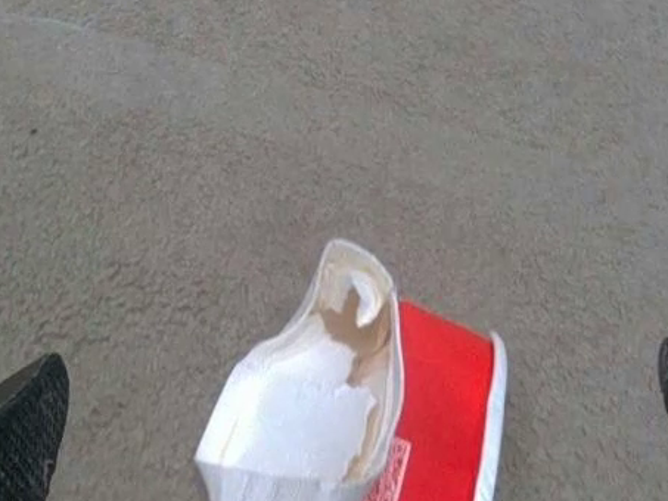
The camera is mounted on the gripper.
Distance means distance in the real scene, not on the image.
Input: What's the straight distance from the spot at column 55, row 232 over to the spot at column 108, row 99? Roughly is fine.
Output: Approx. 64 millimetres.
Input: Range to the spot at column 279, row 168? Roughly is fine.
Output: Approx. 325 millimetres.
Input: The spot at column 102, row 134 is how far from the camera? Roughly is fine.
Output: Approx. 315 millimetres.
